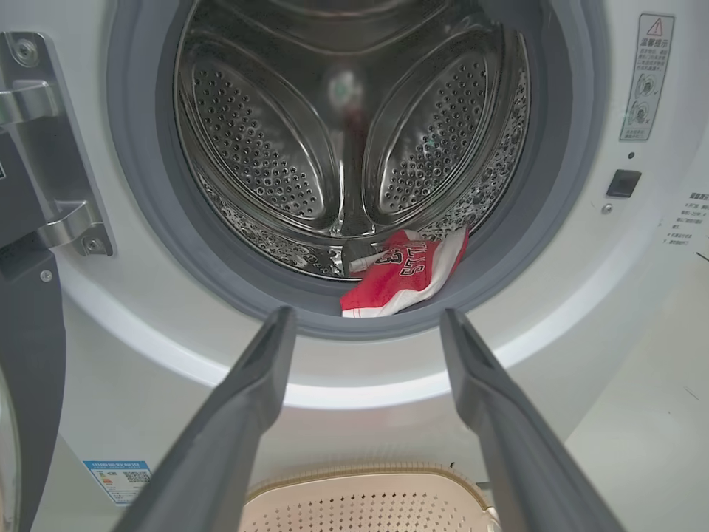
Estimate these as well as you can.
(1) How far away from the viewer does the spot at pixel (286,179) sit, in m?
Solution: I'd estimate 0.569 m.
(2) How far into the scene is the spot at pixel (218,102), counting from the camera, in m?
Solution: Looks like 0.504 m.
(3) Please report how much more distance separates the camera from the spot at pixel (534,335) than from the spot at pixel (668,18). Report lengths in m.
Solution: The spot at pixel (534,335) is 0.133 m farther back.
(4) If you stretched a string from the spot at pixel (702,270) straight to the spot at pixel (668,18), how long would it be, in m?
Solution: Roughly 1.249 m.
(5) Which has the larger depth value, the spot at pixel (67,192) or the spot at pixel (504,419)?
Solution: The spot at pixel (67,192) is deeper.
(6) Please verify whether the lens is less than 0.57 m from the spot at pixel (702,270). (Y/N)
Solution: N
